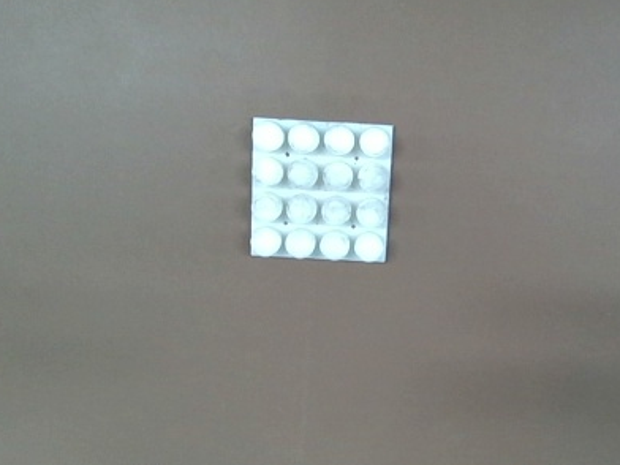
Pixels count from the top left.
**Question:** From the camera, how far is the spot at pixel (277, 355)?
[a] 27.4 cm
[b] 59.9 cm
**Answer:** [b]

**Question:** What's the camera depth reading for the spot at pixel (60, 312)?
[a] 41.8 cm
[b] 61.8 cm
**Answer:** [b]

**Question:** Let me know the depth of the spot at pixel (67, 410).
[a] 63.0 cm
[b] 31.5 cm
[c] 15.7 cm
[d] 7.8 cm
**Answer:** [a]

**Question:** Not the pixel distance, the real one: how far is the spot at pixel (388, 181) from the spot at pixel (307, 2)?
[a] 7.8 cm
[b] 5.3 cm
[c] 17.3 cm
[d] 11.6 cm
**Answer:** [c]

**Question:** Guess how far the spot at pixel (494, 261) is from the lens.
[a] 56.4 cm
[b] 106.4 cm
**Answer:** [a]

